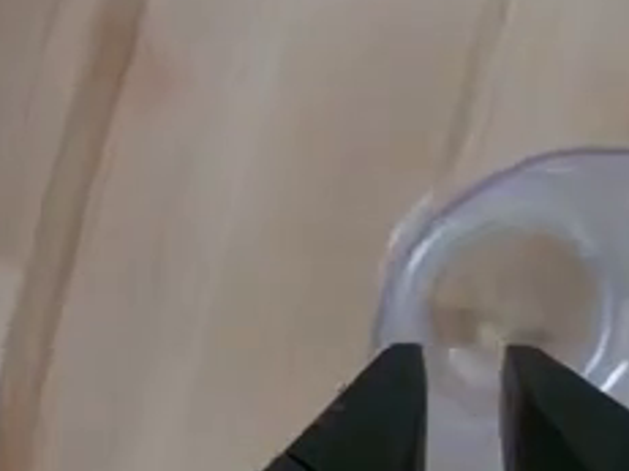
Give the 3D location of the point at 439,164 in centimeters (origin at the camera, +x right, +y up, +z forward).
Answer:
(3.0, 1.6, 20.4)

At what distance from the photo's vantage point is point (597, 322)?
20.6 centimetres

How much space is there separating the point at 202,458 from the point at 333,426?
13.7cm

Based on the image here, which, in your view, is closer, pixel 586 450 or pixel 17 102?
pixel 586 450

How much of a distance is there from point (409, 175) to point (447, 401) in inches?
2.16

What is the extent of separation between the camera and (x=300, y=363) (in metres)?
0.209

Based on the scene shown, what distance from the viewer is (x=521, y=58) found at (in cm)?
20.2

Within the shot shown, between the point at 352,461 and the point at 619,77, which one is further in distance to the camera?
the point at 619,77

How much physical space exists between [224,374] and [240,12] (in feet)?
0.276

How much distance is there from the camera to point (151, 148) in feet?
0.681

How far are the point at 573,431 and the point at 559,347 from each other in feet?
0.432

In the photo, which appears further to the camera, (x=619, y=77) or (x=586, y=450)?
(x=619, y=77)

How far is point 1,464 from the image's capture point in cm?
21.4

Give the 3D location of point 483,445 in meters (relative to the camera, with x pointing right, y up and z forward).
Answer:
(0.041, -0.050, 0.208)

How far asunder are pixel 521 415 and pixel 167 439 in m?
0.135

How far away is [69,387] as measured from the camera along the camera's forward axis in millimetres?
212

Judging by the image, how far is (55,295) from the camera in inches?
8.28

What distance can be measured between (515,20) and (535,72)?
0.042 ft

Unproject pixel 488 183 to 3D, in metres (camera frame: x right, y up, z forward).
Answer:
(0.041, 0.012, 0.204)

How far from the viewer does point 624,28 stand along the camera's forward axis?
0.660 ft

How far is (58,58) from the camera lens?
20.9 cm
